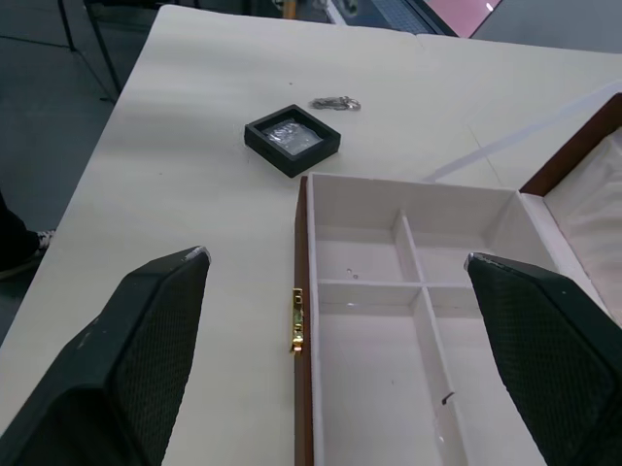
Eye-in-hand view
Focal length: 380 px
### How far away from the viewer does point (417, 357) sit?
9.7 in.

### Give me the depth of point (258, 369).
9.3 in.

### Straight-line distance, point (258, 369) to point (486, 210)?
8.3 in.

### Find the depth of point (486, 210).
11.8 in.

### Tell me the distance between point (439, 372) and point (234, 134).
11.3 in.

### Where along the depth axis is point (439, 372), counting from the camera?
8.9 in.

